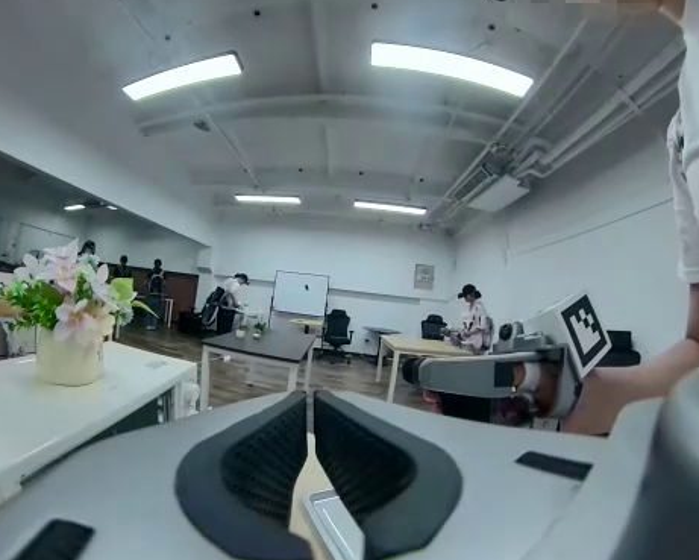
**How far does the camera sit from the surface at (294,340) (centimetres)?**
218.1 cm

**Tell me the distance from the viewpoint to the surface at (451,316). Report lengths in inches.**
192.7 in

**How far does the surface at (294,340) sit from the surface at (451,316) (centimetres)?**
388.5 cm

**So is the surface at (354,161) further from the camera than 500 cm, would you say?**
nope

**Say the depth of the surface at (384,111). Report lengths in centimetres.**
239.8 cm

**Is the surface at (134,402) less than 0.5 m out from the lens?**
yep

